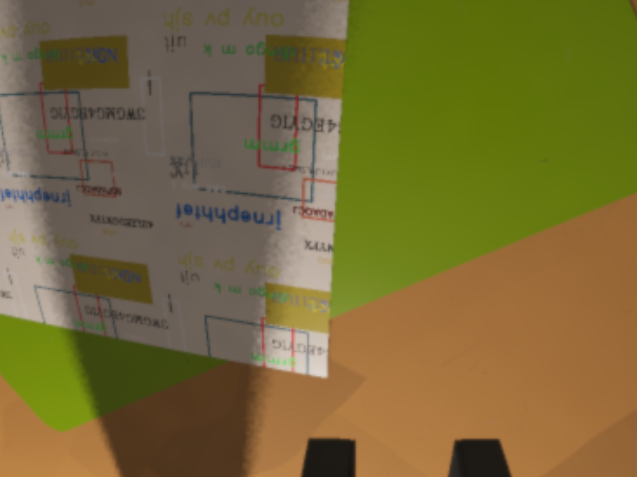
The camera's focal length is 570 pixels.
The real-world distance between pixel (453, 172) and pixel (58, 127) is approximately 175 millimeters.
In this image, pixel (58, 127) is behind pixel (434, 54) by roughly 49 millimeters.
Pixel (419, 134) is at a depth of 205 millimeters.
Depth-wise, pixel (65, 259) exceeds pixel (361, 148) by 61 millimeters.
From where the picture was taken, pixel (453, 172) is about 208 millimeters away.
By my estimate, pixel (530, 259) is 216 millimeters from the camera.
